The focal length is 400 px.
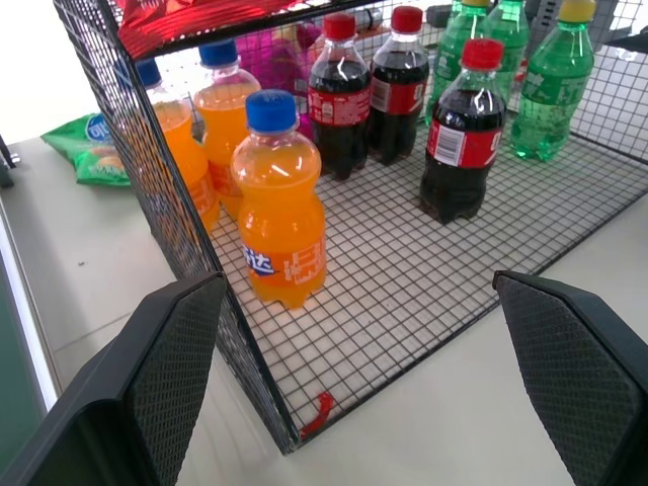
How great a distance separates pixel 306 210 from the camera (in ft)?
0.842

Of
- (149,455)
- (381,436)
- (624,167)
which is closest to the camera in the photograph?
(149,455)

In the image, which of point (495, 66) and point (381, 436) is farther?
point (495, 66)

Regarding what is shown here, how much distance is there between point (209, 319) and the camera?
95 millimetres

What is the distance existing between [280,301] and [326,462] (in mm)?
115

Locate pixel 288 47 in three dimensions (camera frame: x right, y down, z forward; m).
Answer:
(-0.040, -0.235, 0.467)

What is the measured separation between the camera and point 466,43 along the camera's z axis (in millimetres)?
298

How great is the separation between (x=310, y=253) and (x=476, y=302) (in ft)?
0.451

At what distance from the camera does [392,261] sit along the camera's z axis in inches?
13.58

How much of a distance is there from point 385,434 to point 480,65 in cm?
26.8

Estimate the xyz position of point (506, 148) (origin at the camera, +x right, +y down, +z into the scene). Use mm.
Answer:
(222, -118, 478)

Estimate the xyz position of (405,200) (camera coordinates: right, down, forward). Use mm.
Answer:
(85, -46, 409)

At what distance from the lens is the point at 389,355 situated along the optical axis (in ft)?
0.910

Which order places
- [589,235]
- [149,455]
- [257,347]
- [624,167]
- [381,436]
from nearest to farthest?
1. [149,455]
2. [257,347]
3. [381,436]
4. [589,235]
5. [624,167]

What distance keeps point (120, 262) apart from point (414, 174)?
0.311 m

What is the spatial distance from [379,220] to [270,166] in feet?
0.581

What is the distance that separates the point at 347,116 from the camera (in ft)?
1.236

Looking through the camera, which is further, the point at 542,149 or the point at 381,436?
the point at 542,149

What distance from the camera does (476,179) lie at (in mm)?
341

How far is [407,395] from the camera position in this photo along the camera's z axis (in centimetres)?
25.4

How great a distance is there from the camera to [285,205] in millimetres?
246

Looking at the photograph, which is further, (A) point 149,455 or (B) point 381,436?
(B) point 381,436

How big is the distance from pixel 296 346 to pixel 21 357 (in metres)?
0.161
